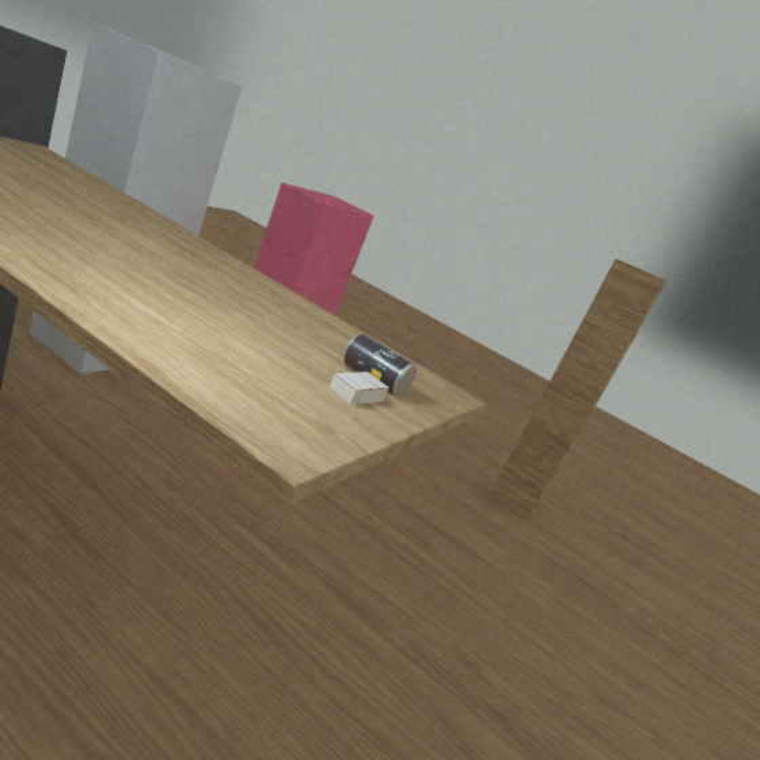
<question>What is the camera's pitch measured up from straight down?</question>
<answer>71 deg.</answer>
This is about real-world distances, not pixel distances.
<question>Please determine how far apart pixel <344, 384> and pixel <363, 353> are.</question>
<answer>119 millimetres.</answer>
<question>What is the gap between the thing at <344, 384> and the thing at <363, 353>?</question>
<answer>19 millimetres.</answer>
